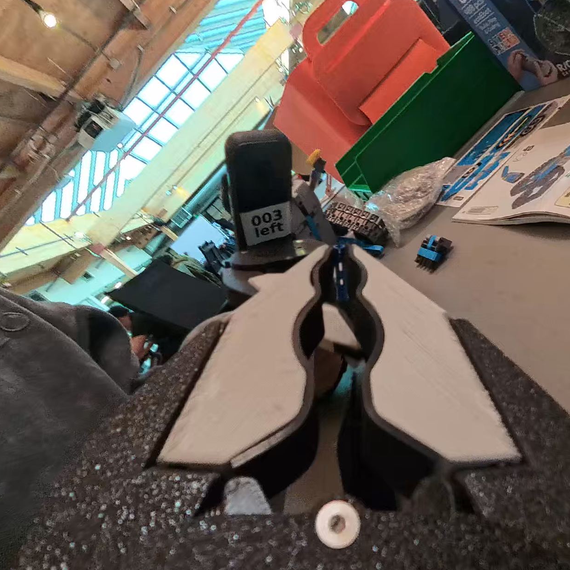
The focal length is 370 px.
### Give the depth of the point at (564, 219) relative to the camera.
approx. 214 mm

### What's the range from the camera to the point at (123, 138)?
approx. 5227 mm

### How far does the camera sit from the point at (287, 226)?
approx. 300 mm

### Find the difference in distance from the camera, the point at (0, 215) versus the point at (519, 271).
approx. 4698 mm

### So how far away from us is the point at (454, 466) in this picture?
approx. 59 mm

